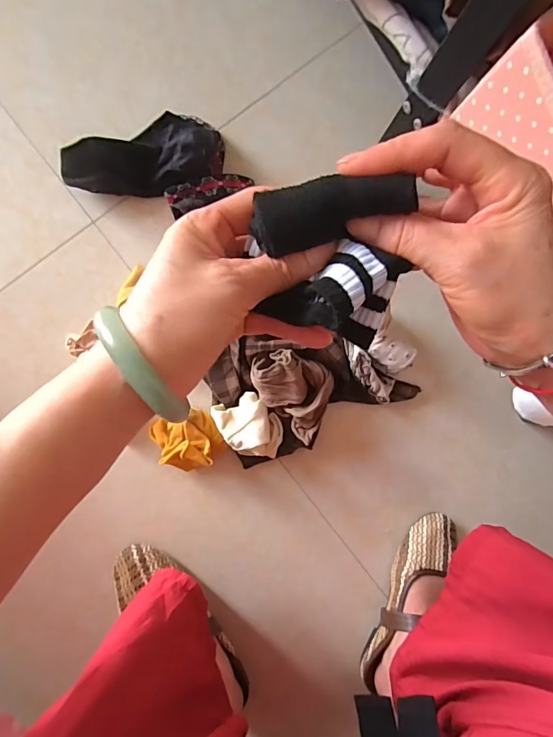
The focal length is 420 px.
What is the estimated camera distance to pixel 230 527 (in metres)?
0.50

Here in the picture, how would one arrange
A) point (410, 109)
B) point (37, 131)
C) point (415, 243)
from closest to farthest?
point (415, 243)
point (410, 109)
point (37, 131)

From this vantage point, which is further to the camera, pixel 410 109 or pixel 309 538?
pixel 309 538

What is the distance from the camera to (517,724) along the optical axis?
0.24 meters

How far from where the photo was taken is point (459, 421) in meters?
0.54

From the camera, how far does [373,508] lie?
1.731 ft

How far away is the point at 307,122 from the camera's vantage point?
1.659 feet

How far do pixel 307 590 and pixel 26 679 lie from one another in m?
0.38

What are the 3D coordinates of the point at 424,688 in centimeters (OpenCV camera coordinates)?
(15.7, 33.8, 40.5)

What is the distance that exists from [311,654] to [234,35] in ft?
2.45

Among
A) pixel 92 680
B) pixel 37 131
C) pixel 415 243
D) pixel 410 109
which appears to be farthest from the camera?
pixel 37 131

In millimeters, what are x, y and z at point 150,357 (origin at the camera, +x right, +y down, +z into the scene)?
(-56, -4, 190)

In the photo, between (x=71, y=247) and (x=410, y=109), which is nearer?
(x=410, y=109)

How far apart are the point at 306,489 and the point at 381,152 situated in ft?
1.35

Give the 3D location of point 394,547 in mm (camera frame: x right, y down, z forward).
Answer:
(156, 237, 525)

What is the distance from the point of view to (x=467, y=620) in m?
0.39

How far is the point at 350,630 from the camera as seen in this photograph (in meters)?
0.52

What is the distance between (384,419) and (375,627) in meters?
0.28

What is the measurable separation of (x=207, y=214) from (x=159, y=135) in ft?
1.07

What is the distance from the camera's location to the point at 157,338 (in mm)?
190

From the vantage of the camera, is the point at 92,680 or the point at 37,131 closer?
the point at 92,680

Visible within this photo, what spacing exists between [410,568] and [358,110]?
53.8 centimetres

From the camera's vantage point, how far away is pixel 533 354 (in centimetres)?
20.0
